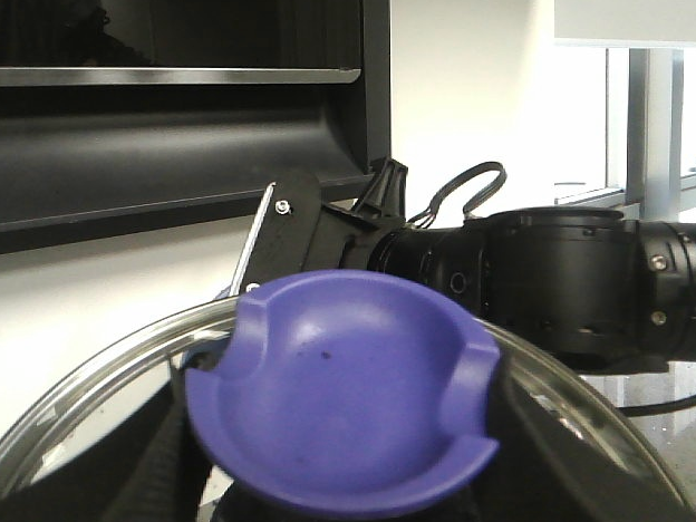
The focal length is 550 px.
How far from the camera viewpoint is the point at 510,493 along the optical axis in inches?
3.65

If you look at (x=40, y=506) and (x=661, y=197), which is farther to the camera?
(x=661, y=197)

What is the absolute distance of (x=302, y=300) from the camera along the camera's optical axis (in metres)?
0.12

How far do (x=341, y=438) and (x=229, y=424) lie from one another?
20mm

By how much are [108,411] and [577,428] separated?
0.07 m

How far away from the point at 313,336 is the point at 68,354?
457 mm

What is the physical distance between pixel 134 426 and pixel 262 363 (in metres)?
0.03

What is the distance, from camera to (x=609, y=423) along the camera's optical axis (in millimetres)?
158

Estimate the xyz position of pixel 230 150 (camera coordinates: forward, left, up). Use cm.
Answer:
(50.5, 10.9, 10.3)

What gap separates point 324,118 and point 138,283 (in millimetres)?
245

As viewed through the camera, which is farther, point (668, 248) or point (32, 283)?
point (32, 283)

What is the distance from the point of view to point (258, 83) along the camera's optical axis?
486 mm

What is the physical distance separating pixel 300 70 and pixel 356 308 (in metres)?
0.43

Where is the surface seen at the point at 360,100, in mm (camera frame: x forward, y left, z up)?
(538, -13, 158)

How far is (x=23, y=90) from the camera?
41.1 centimetres

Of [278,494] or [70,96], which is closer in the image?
[278,494]

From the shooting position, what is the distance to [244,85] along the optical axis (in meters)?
0.49

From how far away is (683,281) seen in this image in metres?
0.19

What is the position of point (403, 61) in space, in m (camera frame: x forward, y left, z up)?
(0.643, -0.065, 0.235)

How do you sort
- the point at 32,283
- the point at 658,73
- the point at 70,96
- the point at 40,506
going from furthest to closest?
the point at 658,73
the point at 32,283
the point at 70,96
the point at 40,506

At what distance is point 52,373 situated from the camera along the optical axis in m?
0.49

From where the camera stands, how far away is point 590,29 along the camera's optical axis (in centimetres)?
95.9

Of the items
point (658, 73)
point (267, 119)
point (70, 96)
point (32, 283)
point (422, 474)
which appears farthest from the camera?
point (658, 73)
